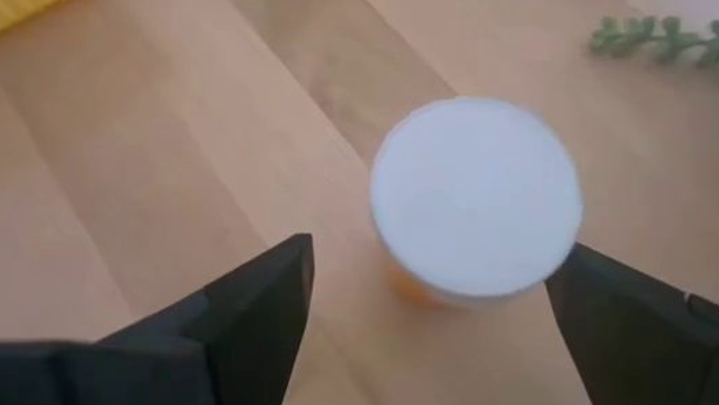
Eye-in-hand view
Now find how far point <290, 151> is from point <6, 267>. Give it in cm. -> Around 10.0 cm
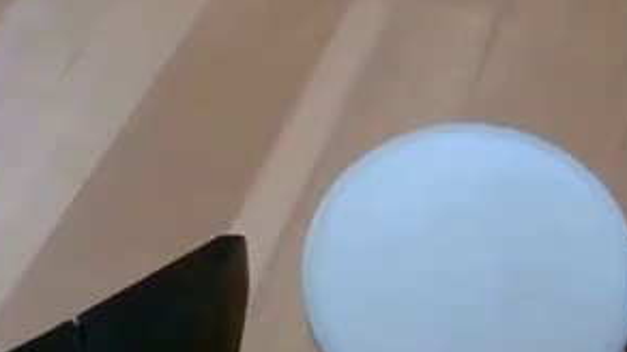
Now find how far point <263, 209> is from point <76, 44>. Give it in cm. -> Around 9.6 cm
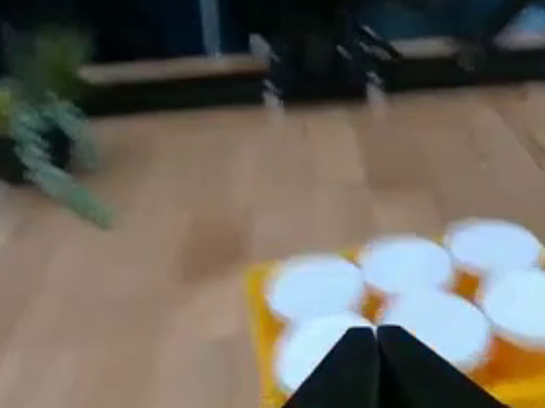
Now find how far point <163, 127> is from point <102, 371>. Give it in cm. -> Around 35.1 cm
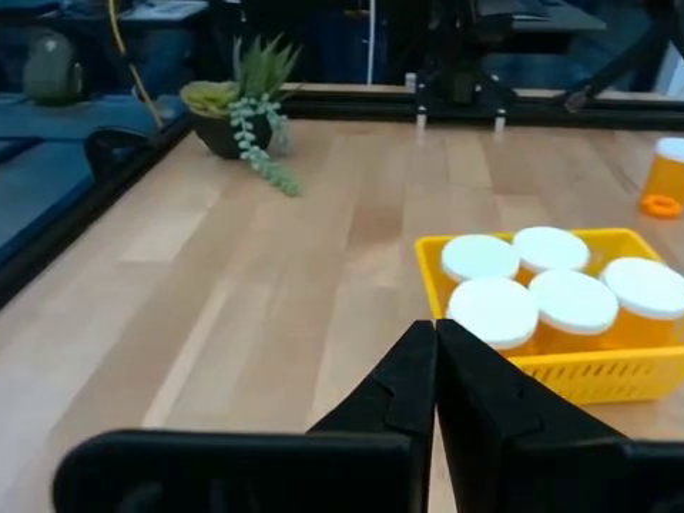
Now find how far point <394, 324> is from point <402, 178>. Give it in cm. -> Around 23.0 cm
